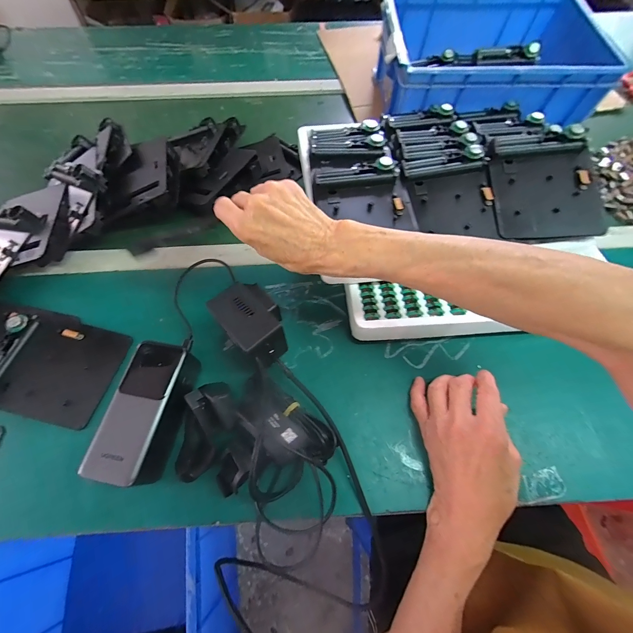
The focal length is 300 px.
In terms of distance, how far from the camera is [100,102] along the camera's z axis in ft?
2.060

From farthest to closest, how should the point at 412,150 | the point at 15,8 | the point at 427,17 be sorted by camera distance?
the point at 15,8, the point at 427,17, the point at 412,150

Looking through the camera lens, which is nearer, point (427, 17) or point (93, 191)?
point (93, 191)

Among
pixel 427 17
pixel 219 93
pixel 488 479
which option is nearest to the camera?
pixel 488 479

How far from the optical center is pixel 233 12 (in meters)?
1.513

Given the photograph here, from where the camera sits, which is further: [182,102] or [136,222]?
[182,102]

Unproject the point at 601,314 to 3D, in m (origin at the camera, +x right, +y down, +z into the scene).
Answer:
(0.171, -0.001, 0.177)

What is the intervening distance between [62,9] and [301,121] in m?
2.161

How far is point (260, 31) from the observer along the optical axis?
0.794 meters

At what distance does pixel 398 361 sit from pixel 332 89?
2.006ft

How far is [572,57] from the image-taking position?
1.637ft

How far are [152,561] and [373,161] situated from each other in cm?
120.2

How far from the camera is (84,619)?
810 millimetres

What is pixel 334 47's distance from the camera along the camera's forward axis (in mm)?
727

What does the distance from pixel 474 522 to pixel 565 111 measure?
626mm

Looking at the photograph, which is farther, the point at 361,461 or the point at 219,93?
the point at 219,93

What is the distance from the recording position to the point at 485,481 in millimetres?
244

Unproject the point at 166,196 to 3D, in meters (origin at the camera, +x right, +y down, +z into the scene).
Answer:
(-0.207, -0.166, 0.407)

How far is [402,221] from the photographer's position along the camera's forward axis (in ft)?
1.118

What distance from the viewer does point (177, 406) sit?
296mm

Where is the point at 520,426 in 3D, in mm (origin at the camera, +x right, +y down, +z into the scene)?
(216, 117, 314)

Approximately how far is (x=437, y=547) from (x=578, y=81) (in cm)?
64.5

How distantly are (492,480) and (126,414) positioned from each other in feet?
1.068
